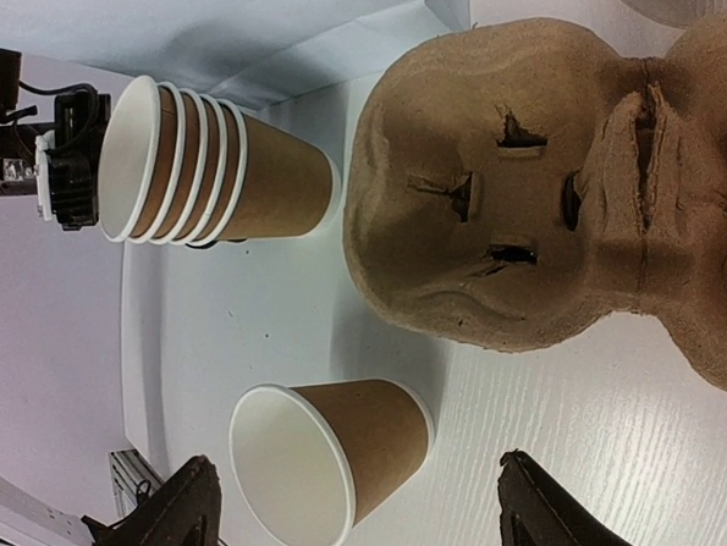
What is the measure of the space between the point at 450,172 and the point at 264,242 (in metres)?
0.21

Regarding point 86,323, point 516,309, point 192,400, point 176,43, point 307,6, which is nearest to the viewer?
point 516,309

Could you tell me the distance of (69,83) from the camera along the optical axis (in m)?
0.46

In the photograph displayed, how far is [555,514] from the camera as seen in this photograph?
0.06 m

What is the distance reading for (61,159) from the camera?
193 millimetres

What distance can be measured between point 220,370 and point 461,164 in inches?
12.16

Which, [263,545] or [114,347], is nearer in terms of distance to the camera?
[263,545]

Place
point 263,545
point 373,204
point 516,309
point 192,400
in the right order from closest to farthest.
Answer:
point 516,309 → point 373,204 → point 263,545 → point 192,400

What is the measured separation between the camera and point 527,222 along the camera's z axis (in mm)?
153

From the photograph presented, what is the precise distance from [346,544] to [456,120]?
29.8 cm

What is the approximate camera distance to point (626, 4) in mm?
159

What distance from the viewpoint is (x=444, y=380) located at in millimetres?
232

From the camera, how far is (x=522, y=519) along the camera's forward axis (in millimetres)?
78

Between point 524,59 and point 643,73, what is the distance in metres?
0.04

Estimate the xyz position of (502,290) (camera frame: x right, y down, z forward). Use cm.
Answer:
(4.3, 0.5, 12.5)

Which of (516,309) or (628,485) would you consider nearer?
(516,309)

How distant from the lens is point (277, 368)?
1.065 ft

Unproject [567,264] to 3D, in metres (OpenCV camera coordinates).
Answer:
(0.073, -0.003, 0.138)

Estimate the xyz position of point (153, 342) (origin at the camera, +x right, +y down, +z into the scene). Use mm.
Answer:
(-270, 90, 491)

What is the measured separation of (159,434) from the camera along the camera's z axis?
489mm

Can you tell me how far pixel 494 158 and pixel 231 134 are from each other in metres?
0.13

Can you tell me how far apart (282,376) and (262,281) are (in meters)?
0.08

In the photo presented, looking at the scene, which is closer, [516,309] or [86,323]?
[516,309]
